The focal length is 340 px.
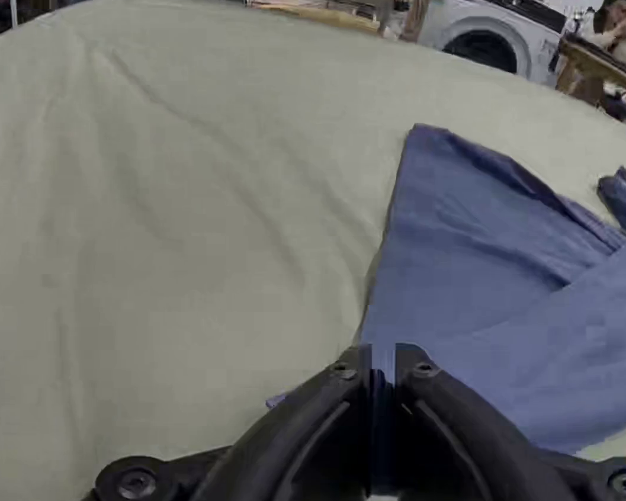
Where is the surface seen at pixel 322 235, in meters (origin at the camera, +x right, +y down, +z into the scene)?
(0.007, -0.010, 0.238)

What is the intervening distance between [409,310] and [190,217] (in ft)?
0.517

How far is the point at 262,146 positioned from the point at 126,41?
1.315ft

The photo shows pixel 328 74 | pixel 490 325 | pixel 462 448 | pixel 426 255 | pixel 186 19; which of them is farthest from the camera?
pixel 186 19

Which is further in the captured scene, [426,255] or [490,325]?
[426,255]

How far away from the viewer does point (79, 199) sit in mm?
220

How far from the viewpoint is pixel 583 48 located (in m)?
0.903

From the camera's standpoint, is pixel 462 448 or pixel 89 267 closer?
pixel 462 448

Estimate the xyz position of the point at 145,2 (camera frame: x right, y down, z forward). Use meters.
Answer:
(-0.508, -0.649, 0.703)

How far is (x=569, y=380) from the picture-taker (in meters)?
0.148

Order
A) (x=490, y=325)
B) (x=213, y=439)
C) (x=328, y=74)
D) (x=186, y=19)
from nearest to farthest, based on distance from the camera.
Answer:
(x=213, y=439)
(x=490, y=325)
(x=328, y=74)
(x=186, y=19)

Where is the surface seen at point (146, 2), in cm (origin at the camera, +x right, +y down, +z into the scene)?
(-49.9, -64.2, 69.6)

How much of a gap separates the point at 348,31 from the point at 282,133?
2.099 feet

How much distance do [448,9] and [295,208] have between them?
47.89 inches

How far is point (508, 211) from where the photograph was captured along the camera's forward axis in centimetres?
26.7

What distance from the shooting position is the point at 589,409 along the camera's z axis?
0.132 meters

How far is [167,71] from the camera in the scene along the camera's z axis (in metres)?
0.380

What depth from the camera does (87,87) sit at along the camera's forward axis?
1.072 feet

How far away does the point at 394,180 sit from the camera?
0.975 feet

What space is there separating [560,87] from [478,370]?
5.188ft

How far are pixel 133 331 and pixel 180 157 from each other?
0.157 meters

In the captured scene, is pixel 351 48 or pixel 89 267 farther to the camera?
pixel 351 48

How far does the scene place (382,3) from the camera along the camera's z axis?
0.963 metres
